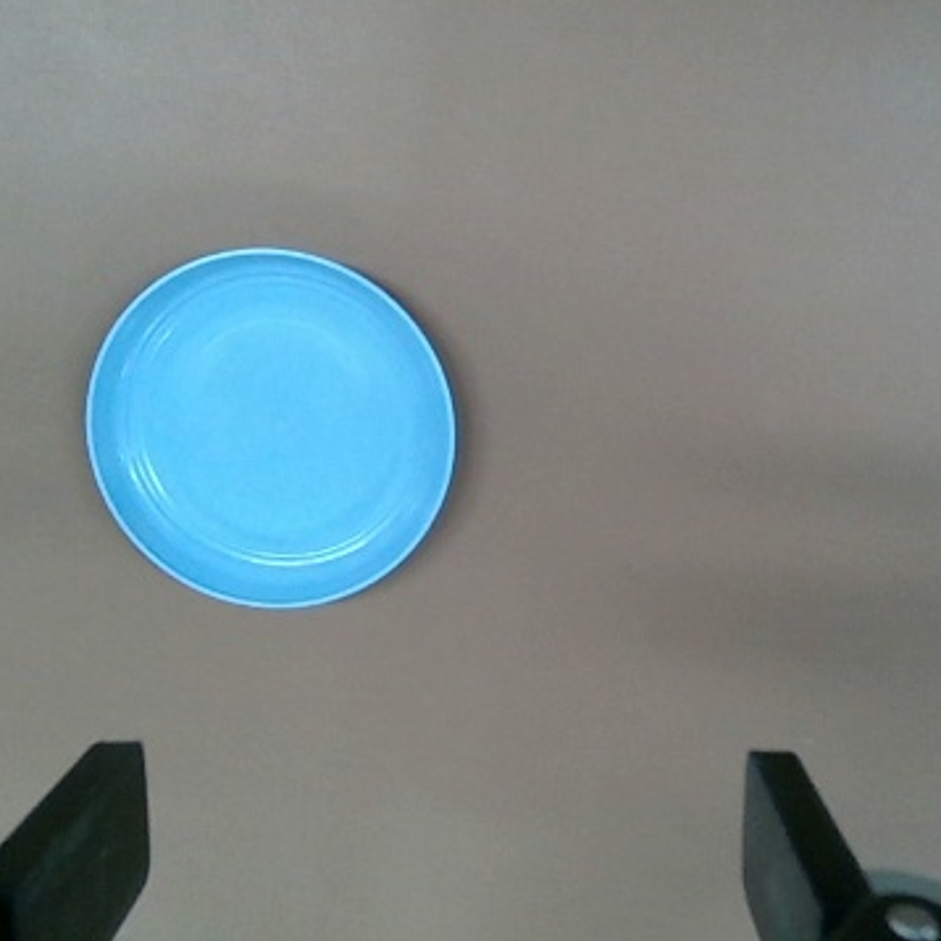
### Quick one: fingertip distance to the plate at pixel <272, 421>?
41.7 cm

